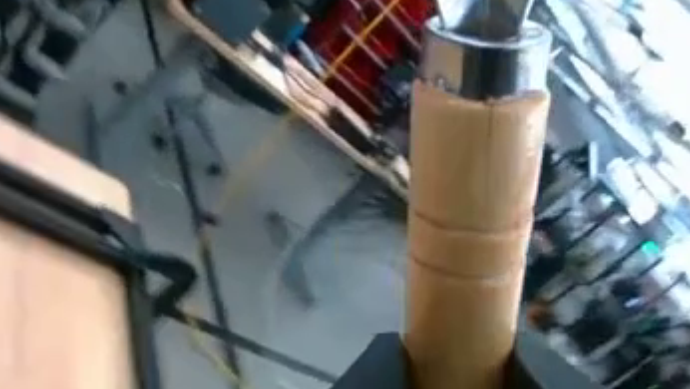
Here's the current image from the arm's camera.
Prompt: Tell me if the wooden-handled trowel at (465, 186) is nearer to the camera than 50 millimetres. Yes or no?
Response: No

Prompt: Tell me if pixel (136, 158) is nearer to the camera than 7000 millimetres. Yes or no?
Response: Yes

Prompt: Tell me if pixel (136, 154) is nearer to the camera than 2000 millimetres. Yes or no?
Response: No

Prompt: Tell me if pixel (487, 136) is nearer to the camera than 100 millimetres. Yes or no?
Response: Yes

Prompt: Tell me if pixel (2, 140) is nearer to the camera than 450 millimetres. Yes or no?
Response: No

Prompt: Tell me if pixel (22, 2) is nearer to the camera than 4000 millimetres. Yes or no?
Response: Yes

